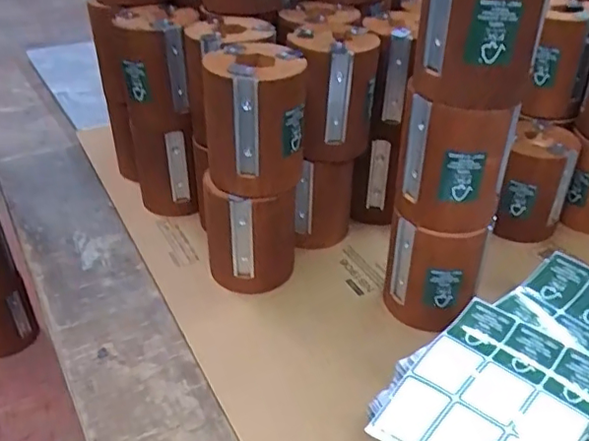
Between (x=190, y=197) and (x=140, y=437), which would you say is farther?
(x=190, y=197)

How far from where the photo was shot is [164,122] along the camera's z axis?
22.79 inches

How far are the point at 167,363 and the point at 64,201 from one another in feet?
0.95

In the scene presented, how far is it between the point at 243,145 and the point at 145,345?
0.623ft

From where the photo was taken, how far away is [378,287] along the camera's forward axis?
523 millimetres

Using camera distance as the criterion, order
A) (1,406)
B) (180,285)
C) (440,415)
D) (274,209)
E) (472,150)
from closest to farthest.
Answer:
(440,415)
(472,150)
(274,209)
(180,285)
(1,406)

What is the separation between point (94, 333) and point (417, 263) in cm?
28.2

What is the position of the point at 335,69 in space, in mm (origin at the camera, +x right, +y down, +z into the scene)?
(34, -126, 466)

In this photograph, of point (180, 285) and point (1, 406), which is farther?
point (1, 406)

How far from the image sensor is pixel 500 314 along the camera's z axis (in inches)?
15.95

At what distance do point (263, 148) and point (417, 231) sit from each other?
136 millimetres

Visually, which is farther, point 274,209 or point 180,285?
point 180,285

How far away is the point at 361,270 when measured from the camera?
0.54 m

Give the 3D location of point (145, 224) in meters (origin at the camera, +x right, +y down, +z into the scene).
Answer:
(-0.163, 0.005, 0.612)

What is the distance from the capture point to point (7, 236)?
714 mm

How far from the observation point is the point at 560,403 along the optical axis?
1.135ft

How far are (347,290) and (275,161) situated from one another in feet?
0.49

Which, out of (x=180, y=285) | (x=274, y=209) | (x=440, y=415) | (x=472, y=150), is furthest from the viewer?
(x=180, y=285)

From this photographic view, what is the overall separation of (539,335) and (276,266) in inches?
8.91

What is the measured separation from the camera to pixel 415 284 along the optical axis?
1.504 feet

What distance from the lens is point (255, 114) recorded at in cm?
42.4

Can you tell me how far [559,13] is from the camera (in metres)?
0.59

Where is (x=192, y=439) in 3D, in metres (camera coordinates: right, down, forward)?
(-0.074, 0.158, 0.405)
